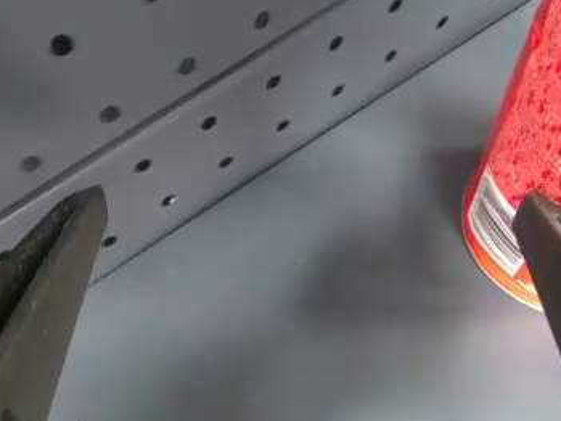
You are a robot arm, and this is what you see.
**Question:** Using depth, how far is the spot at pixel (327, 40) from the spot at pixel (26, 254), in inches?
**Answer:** 4.5 in.

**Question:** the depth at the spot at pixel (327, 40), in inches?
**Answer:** 6.7 in.

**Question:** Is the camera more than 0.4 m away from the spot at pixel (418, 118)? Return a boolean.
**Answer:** False

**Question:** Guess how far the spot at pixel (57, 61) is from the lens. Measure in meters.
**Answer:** 0.118 m.

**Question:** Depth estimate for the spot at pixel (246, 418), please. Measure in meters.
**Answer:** 0.164 m.

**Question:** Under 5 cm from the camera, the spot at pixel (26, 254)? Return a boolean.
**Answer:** False

